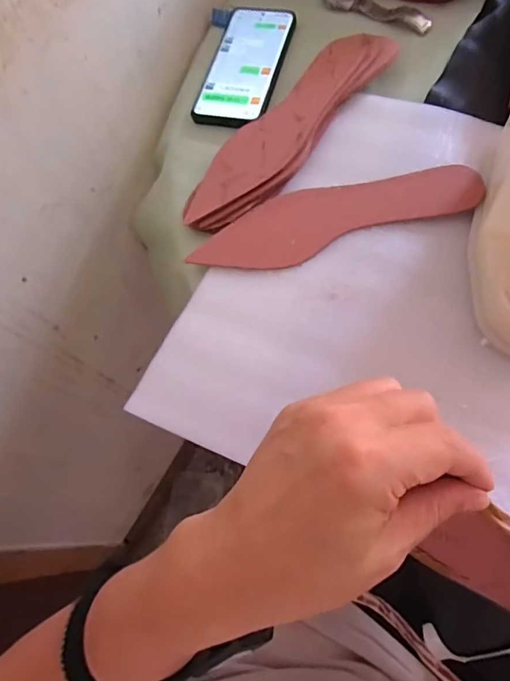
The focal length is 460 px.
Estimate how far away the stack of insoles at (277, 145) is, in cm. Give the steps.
Edges: (372, 35), (195, 229)
Actual span parallel to the image plane ≈ 25.4 cm
Apparent span = √((372 − 195)² + (229 − 35)²) = 263 px
Distance from the camera = focal length × actual span ÷ apparent span = 460 × 25.4 ÷ 263 = 44.4 cm
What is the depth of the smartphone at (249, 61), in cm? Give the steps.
Edges: (265, 8), (222, 127)
Actual span parallel to the image plane ≈ 13.8 cm
Apparent span = √((265 − 222)² + (127 − 8)²) = 127 px
Distance from the camera = focal length × actual span ÷ apparent span = 460 × 13.8 ÷ 127 = 50.0 cm
